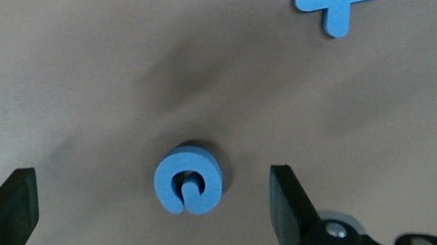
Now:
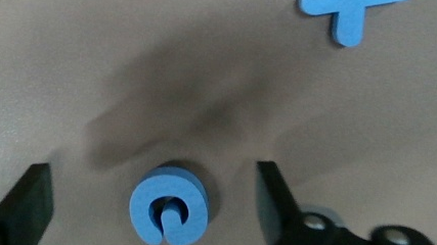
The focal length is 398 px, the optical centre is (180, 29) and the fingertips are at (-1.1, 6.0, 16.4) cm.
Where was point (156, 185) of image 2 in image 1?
[177, 161]
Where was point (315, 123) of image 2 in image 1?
[312, 104]
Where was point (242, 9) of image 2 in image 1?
[245, 8]
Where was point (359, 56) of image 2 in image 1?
[348, 45]
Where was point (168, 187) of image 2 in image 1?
[187, 162]
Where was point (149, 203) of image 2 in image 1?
[171, 177]
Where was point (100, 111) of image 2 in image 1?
[127, 99]
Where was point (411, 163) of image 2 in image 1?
[398, 137]
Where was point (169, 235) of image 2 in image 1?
[189, 204]
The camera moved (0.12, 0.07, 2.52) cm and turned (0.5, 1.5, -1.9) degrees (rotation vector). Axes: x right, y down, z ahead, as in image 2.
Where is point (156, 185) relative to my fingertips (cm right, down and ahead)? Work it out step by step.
In image 1: (177, 161)
Lens distortion: small
Without the rotation = (177, 161) rotated by (-0.5, -1.5, 1.9) degrees = (162, 165)
Shift in y = 165 - 185 = -20 px
Pixels from centre = 165 - 29 = 136 px
Depth = (focal length × move down - pixels from centre × move ahead) / shift = (398 × 0.07 - 136 × 2.52) / (-20) = (27.86 - 342.72) / (-20) = -314.86 / (-20) = 15.7 cm
Right of the camera = (x - centre x) × depth / focal length = (156 - 180) × 15.7 / 398 = -0.9 cm
Down from the camera = (y - centre y) × depth / focal length = (185 - 29) × 15.7 / 398 = 6.2 cm
From the fingertips = (right, down, depth) - fingertips = (-0.9, 6.2, 15.7) - (-1.1, 6.0, 16.4) = (0.2, 0.2, -0.7) cm
Between the fingers? yes
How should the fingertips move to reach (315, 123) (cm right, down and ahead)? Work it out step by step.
In image 1: (312, 104)
Lens distortion: small
Without the rotation = (312, 104) rotated by (-0.5, -1.5, 1.9) degrees = (298, 111)
Shift in x = 298 - 315 = -17 px
Pixels from centre = 298 - 180 = 118 px
Depth = (focal length × move right - pixels from centre × move ahead) / shift = (398 × 0.12 - 118 × 2.52) / (-17) = (47.76 - 297.36) / (-17) = -249.6 / (-17) = 14.7 cm
Right of the camera = (x - centre x) × depth / focal length = (315 - 180) × 14.7 / 398 = 5.0 cm
Down from the camera = (y - centre y) × depth / focal length = (123 - 29) × 14.7 / 398 = 3.5 cm
From the fingertips = (right, down, depth) - fingertips = (5.0, 3.5, 14.7) - (-1.1, 6.0, 16.4) = (6.1, -2.5, -1.7) cm
Between the fingers? no
